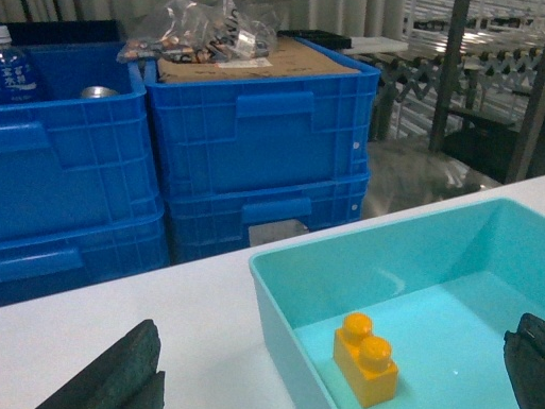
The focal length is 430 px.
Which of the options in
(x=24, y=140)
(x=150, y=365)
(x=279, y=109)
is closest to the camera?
(x=150, y=365)

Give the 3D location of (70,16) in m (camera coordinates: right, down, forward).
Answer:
(-0.804, -0.752, 1.816)

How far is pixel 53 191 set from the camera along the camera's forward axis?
51.7cm

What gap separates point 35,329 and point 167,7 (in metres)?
0.527

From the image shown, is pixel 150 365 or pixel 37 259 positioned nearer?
pixel 150 365

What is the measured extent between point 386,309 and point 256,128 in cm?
29.6

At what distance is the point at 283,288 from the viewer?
0.408 meters

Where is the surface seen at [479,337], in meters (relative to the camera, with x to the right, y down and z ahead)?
(0.209, 0.135, 0.414)

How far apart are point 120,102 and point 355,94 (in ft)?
1.019

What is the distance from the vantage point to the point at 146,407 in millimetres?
93

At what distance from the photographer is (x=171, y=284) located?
1.714ft

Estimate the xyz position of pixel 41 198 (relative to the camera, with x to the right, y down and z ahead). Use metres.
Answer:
(-0.266, -0.007, 0.516)

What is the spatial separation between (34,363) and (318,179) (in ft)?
1.404

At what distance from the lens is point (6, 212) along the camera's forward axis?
51.2 centimetres

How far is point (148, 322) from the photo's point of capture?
99 millimetres

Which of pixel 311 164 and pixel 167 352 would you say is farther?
pixel 311 164

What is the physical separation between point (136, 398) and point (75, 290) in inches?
18.86

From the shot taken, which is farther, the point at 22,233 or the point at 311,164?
the point at 311,164

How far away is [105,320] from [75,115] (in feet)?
0.739

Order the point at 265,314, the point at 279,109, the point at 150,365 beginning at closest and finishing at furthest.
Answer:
the point at 150,365 → the point at 265,314 → the point at 279,109

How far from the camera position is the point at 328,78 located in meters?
0.589

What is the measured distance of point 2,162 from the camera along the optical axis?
0.485 m

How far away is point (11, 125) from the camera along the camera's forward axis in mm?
465
